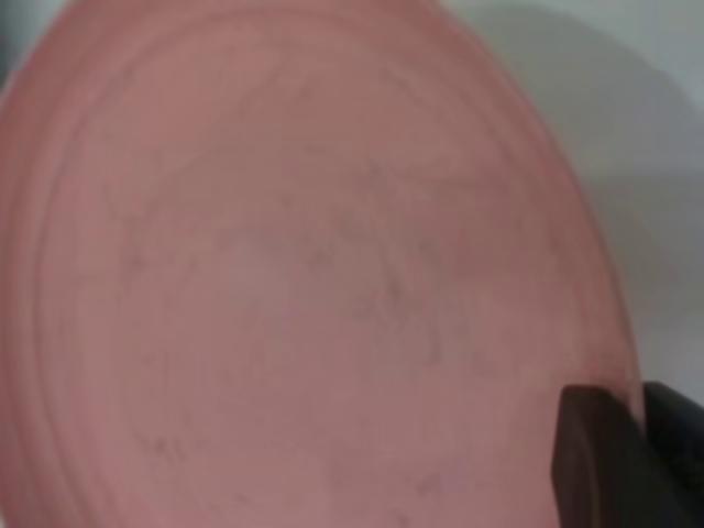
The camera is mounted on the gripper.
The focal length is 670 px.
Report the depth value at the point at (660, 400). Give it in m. 0.12 meters
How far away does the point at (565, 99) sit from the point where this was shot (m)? 0.19 meters
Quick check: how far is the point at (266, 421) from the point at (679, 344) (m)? 0.11 meters
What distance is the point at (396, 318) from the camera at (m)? 0.16 meters
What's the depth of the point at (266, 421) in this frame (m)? 0.18 meters
